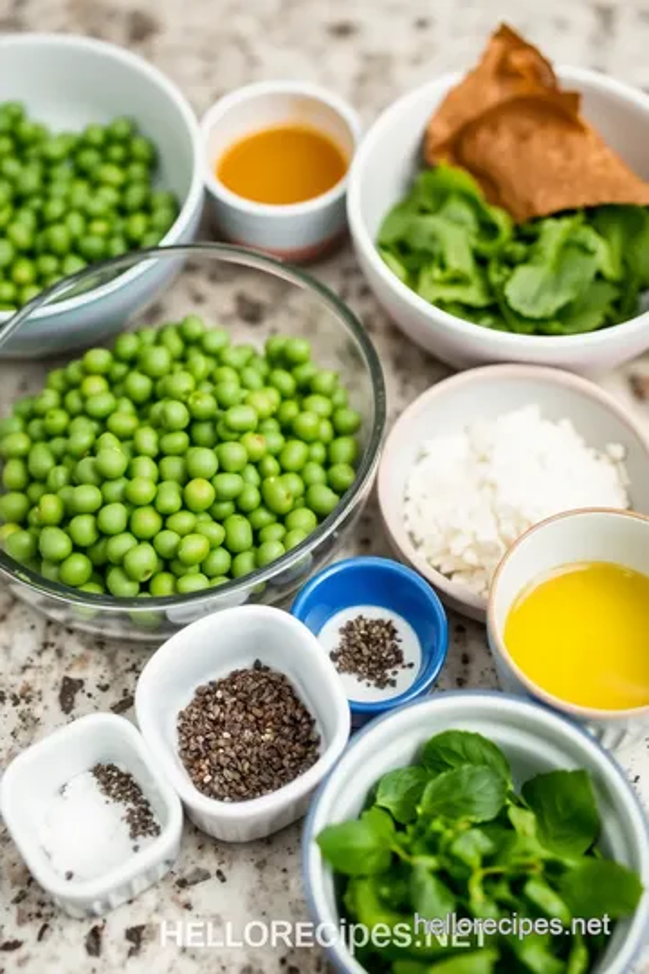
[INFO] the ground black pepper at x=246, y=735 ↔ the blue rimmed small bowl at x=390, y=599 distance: 7 centimetres
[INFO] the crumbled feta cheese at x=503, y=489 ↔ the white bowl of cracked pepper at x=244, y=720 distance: 11 centimetres
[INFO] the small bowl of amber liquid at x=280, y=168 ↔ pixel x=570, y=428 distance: 15 centimetres
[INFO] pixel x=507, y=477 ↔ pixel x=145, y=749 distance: 14 centimetres
